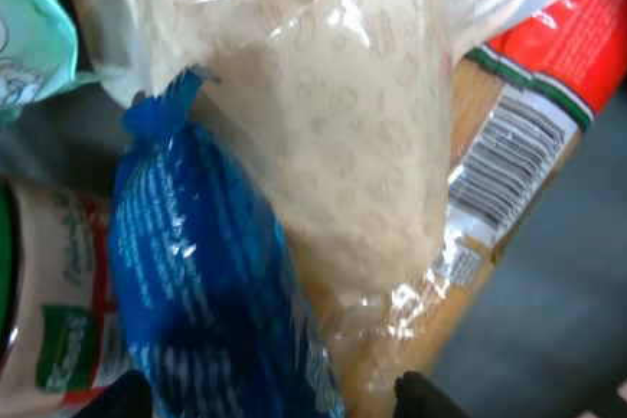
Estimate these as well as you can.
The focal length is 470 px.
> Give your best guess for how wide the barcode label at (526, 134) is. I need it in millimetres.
24
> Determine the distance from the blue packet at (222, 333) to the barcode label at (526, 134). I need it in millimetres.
108
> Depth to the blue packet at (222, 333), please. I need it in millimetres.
85
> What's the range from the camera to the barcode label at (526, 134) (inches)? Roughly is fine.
5
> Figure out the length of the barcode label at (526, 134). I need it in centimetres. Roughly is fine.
4
